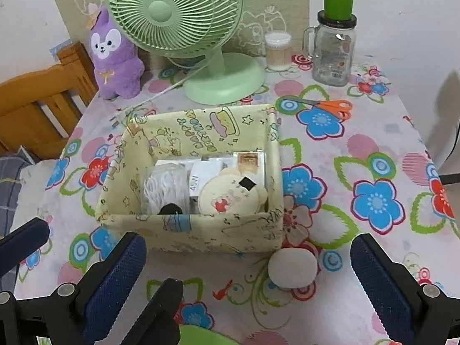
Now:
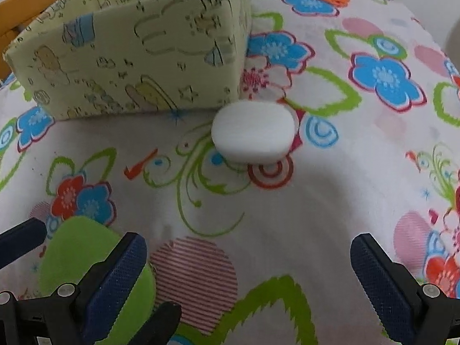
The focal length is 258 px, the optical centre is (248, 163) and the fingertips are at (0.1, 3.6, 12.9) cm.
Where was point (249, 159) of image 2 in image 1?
[291, 286]
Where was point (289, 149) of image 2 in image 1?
[314, 278]
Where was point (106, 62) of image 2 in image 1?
[197, 238]
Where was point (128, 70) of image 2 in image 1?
[212, 241]
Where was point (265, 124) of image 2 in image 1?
[300, 267]
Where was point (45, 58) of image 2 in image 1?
[143, 231]
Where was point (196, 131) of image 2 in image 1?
[255, 266]
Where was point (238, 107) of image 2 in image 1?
[282, 254]
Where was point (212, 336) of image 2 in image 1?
out of view
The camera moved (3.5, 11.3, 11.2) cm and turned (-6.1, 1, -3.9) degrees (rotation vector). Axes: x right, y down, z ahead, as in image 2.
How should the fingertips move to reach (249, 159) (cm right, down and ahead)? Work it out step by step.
In image 1: (291, 286)
Lens distortion: too large to triangulate
Depth by eye ≈ 15.9 cm
Right of the camera = (x - centre x) * depth / focal length = (249 - 248) * 15.9 / 258 = 0.1 cm
Down from the camera = (y - centre y) * depth / focal length = (159 - 163) * 15.9 / 258 = -0.2 cm
Offset = (right, down, depth) - fingertips = (0.1, -0.2, 15.9) - (0.1, 3.6, 12.9) = (0.0, -3.8, 3.0) cm
Would closing now pinch that exact spot? no
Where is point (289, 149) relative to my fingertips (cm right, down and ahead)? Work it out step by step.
In image 1: (314, 278)
Lens distortion: too large to triangulate
Depth by eye ≈ 16.2 cm
Right of the camera = (x - centre x) * depth / focal length = (289 - 248) * 16.2 / 258 = 2.6 cm
Down from the camera = (y - centre y) * depth / focal length = (149 - 163) * 16.2 / 258 = -0.9 cm
Offset = (right, down, depth) - fingertips = (2.6, -0.9, 16.2) - (0.1, 3.6, 12.9) = (2.5, -4.5, 3.3) cm
Would closing now pinch that exact spot? no
